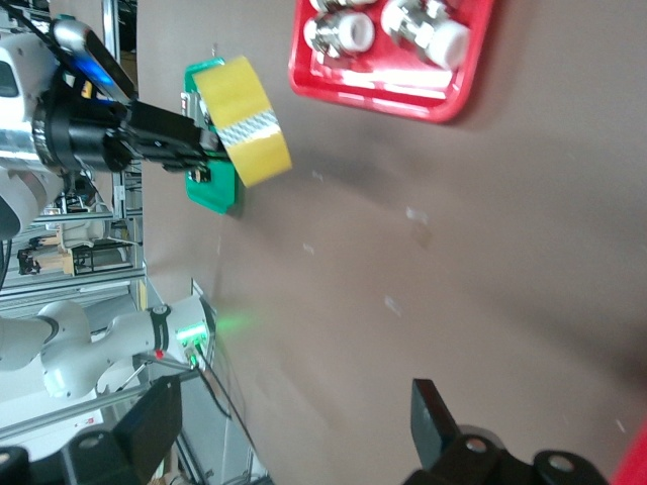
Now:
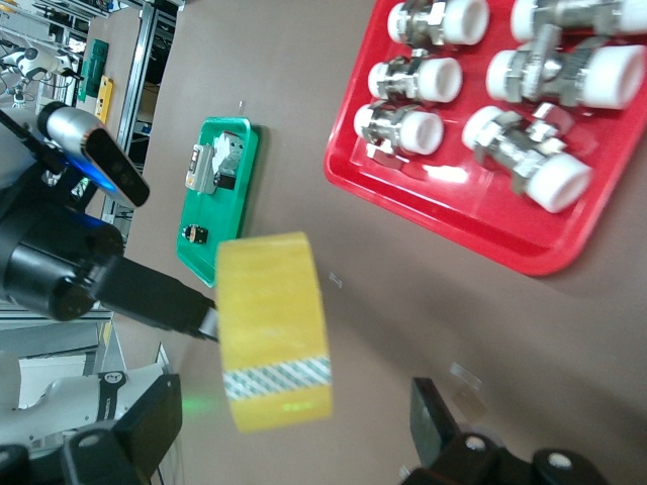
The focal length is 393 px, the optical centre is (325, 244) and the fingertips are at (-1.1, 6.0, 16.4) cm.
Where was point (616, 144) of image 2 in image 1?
[481, 5]
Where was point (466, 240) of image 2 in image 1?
[398, 111]
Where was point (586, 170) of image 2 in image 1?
[465, 31]
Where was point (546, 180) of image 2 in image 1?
[438, 44]
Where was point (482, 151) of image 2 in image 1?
[396, 34]
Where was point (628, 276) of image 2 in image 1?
[504, 105]
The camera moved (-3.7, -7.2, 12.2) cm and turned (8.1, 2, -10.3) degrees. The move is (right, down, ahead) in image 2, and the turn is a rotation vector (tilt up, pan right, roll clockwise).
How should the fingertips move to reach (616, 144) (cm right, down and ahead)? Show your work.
In image 1: (481, 5)
Lens distortion: small
Corrected for the turn = (481, 5) rotated by (-8.1, -2, 10.3) degrees = (488, 105)
Shift in x = 488 - 616 = -128 px
Pixels from centre = 488 - 325 = 163 px
Depth = (focal length * move right - pixels from centre * move ahead) / shift = (393 * (-3.7) - 163 * 12.2) / (-128) = (-1454.1 - 1988.6) / (-128) = -3442.7 / (-128) = 26.9 cm
Right of the camera ~ 20.2 cm
Down from the camera ~ -6.9 cm
Offset = (right, down, depth) - fingertips = (20.2, -6.9, 26.9) - (-1.1, 6.0, 16.4) = (21.3, -12.9, 10.5) cm
Would the fingertips close on that exact spot? no
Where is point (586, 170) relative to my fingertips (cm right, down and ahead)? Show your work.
In image 1: (465, 31)
Lens distortion: small
Corrected for the turn = (465, 31) rotated by (-8.1, -2, 10.3) degrees = (471, 125)
Shift in x = 471 - 586 = -115 px
Pixels from centre = 471 - 325 = 146 px
Depth = (focal length * move right - pixels from centre * move ahead) / shift = (393 * (-3.7) - 146 * 12.2) / (-115) = (-1454.1 - 1781.2) / (-115) = -3235.3 / (-115) = 28.1 cm
Right of the camera ~ 18.9 cm
Down from the camera ~ -5.4 cm
Offset = (right, down, depth) - fingertips = (18.9, -5.4, 28.1) - (-1.1, 6.0, 16.4) = (20.0, -11.4, 11.7) cm
Would the fingertips close on that exact spot? no
